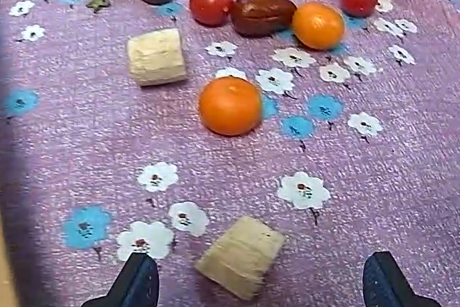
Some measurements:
Is the gripper opening of 14 millimetres too narrow to fit around the orange seen at (230, 102)? Answer yes or no.
Answer:
Yes
Please state how far the smaller tomato seen at (211, 3) has to travel left/right, up/down and forward/back, in directions relative to the camera, to get to the orange seen at (230, 102).
Answer:
18 millimetres right, 77 millimetres down and 58 millimetres back
